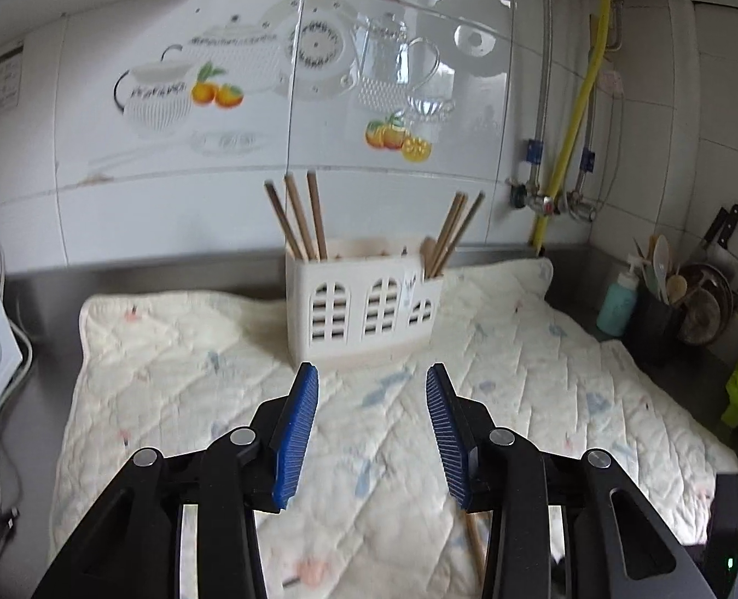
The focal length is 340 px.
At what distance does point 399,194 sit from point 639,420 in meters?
0.467

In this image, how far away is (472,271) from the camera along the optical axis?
0.520 meters

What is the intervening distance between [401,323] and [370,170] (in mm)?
206

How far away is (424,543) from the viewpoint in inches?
8.34

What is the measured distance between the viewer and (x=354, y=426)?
0.323 meters

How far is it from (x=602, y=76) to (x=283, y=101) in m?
0.626

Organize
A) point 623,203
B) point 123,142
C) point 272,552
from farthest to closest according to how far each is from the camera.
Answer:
point 623,203
point 123,142
point 272,552

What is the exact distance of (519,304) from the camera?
0.585 m

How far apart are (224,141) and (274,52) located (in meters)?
0.127

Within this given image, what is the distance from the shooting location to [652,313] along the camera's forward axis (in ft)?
1.471

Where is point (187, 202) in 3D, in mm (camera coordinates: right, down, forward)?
(-227, -119, 366)

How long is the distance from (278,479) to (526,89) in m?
0.608

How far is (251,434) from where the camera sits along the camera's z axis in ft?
0.250

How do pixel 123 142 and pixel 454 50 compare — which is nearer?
pixel 123 142

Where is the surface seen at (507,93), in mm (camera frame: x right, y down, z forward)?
(223, -327, 433)

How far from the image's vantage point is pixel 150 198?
0.344 meters

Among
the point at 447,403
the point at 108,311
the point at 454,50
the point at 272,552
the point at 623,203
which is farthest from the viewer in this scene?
the point at 623,203

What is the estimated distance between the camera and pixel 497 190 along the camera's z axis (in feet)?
1.678

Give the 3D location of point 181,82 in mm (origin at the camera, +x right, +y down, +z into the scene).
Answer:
(-223, -253, 292)

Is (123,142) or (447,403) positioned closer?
(447,403)

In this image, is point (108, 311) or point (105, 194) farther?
point (108, 311)

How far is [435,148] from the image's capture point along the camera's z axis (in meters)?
0.443

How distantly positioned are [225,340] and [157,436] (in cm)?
17.1
